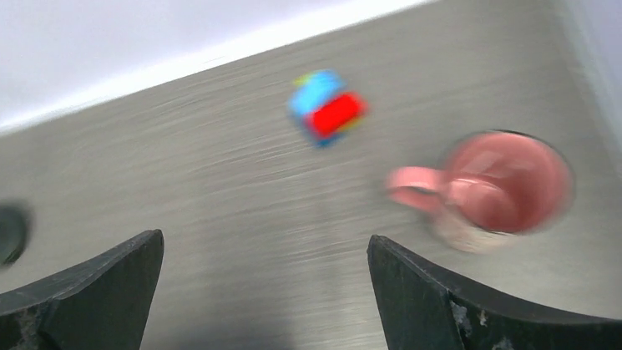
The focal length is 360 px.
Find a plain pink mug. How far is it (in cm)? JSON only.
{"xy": [498, 192], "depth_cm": 28.9}
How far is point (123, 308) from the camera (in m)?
0.112
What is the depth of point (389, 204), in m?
0.417
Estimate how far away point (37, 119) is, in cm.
63.7
